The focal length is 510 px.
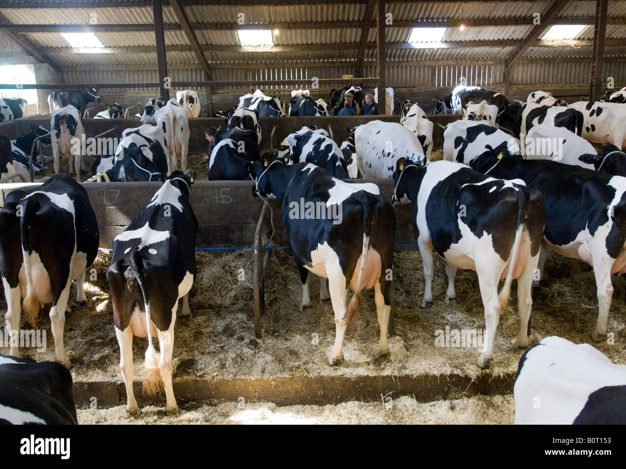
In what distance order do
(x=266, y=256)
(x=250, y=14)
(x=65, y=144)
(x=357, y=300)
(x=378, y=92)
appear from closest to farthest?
(x=357, y=300), (x=266, y=256), (x=65, y=144), (x=378, y=92), (x=250, y=14)

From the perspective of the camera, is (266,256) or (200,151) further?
(200,151)

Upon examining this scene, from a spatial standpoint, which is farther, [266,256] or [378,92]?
[378,92]

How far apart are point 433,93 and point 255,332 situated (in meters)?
17.2

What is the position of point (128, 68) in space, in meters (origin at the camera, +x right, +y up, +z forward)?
(-7.76, 6.99, 21.57)

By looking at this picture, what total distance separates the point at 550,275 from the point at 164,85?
951 centimetres

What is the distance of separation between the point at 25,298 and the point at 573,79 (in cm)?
2367

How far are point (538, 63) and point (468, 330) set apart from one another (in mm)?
20431

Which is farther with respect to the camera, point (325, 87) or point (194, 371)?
point (325, 87)

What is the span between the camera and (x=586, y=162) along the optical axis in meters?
7.18

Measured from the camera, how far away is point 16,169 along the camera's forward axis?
10.1 metres

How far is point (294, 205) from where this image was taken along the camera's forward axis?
531cm

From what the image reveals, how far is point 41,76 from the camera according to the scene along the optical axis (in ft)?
70.3

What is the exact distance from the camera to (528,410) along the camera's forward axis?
96.8 inches

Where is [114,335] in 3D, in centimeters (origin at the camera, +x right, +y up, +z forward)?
(-210, -107, 542)

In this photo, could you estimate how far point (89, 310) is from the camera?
5.97 metres

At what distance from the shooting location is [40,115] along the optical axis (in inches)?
576

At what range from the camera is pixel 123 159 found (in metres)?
8.25

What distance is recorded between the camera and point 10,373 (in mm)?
2623

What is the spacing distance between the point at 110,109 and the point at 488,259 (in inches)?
571

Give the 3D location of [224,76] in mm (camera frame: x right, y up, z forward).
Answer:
(-3583, 6410, 20676)

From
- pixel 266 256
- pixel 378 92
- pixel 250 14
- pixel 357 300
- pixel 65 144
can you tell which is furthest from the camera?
pixel 250 14
